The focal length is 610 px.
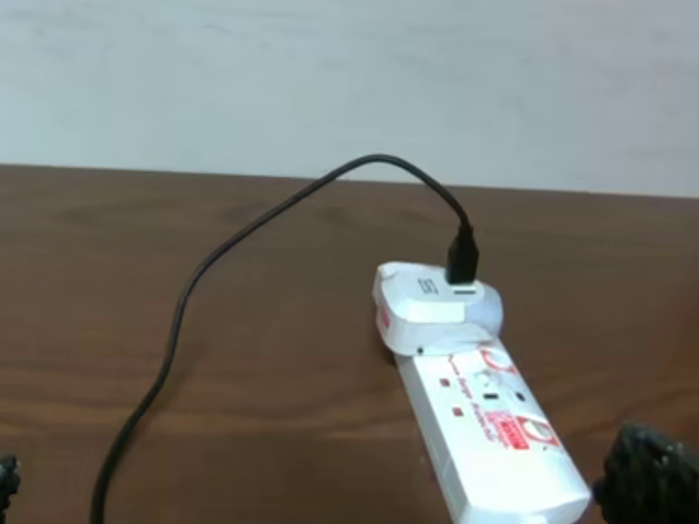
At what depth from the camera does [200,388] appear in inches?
13.52

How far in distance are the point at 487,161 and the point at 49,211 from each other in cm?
43.6

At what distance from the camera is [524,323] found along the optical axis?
45.0cm

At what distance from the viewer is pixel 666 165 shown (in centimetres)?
68.8

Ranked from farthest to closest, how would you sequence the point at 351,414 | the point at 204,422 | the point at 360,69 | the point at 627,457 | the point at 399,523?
the point at 360,69 > the point at 351,414 > the point at 204,422 > the point at 399,523 > the point at 627,457

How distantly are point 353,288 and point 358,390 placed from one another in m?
0.115

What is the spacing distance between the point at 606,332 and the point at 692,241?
0.224m

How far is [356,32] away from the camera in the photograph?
0.567 m

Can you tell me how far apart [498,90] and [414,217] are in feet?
0.515

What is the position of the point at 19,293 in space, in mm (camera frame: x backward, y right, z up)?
(-397, -229, -22)

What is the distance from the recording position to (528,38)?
1.950 ft

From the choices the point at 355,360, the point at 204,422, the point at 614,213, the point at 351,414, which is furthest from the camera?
the point at 614,213

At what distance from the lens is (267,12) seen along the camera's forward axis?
545 millimetres

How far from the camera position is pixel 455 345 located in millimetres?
357

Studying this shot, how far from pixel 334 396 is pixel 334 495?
0.070m

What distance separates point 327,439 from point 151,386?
10.5 cm

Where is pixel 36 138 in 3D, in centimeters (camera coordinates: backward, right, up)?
(-56.5, -30.8, 12.1)

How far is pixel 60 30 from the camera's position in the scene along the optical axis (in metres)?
0.522

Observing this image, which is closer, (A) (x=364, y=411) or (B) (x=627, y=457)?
(B) (x=627, y=457)

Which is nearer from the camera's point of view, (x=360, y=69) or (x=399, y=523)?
(x=399, y=523)

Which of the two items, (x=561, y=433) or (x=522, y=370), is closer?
(x=561, y=433)

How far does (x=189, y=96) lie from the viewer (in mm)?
571

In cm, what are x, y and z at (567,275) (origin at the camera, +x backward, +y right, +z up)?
(-52.4, 18.0, -1.1)
